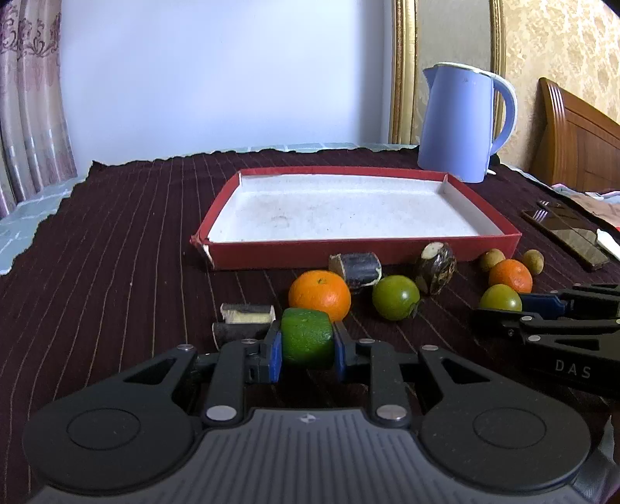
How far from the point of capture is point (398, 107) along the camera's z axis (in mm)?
753

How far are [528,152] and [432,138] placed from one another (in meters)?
0.761

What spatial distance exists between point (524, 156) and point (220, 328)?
1.245 metres

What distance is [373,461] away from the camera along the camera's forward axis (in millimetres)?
44

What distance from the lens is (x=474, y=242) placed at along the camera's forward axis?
245mm

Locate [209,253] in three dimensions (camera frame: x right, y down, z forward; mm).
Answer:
(-82, -4, 234)

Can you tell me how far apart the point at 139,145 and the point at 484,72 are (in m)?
1.070

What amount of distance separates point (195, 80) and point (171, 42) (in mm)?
180

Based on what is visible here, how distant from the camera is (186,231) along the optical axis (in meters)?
0.315

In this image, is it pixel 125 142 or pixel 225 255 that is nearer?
pixel 225 255

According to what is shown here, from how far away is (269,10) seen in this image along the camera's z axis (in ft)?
2.166

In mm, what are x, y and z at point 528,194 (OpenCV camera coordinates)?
(455, -131, 461)

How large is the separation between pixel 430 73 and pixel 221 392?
2.005 feet

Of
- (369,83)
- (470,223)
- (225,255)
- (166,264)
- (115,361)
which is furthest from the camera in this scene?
(369,83)

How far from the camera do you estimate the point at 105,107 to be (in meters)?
0.766

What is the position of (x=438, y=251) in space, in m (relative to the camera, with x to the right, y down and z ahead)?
(0.104, -0.005, 0.216)

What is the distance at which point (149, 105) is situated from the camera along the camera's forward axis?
79.9cm

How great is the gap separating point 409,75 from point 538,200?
1.718ft

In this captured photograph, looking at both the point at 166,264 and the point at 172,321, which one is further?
the point at 166,264

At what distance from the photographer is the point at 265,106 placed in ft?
2.786

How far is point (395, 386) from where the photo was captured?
7.1 centimetres

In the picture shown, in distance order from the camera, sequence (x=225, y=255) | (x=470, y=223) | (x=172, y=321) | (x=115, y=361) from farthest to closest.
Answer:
(x=470, y=223), (x=225, y=255), (x=172, y=321), (x=115, y=361)
